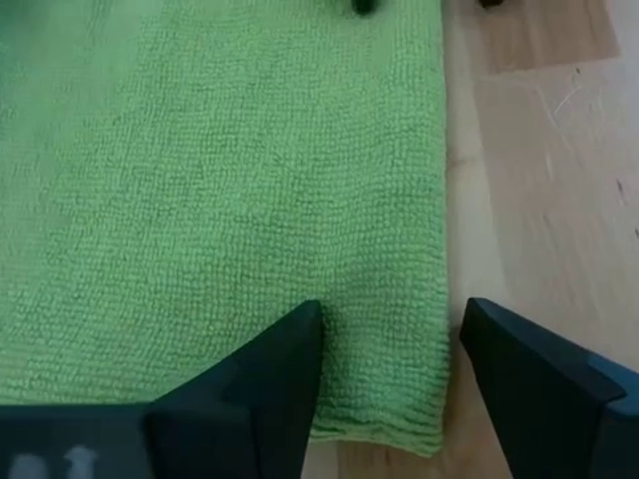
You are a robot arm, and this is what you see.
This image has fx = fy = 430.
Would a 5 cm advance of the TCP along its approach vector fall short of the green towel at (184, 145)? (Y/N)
N
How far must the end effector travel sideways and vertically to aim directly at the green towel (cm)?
left 6.1 cm and up 3.9 cm
